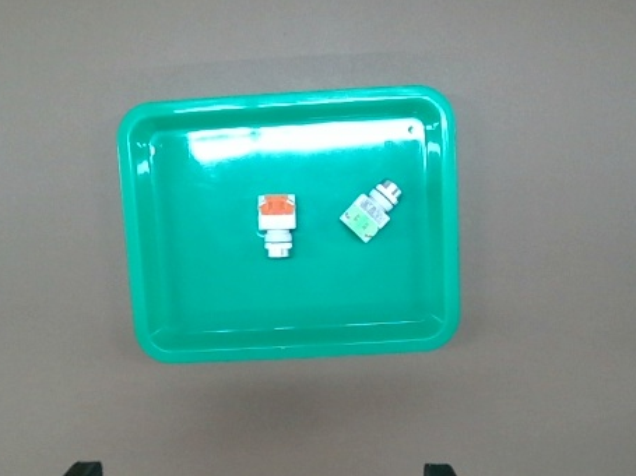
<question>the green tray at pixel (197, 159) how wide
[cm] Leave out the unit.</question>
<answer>33.0</answer>
